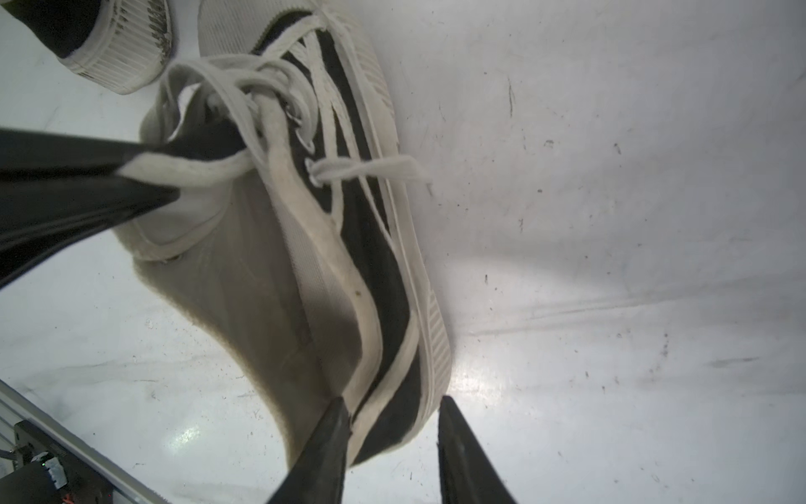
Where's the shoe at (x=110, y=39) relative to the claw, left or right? left
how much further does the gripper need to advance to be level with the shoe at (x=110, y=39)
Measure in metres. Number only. 0.156
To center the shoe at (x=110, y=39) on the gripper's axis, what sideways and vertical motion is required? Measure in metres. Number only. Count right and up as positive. -0.184, 0.121
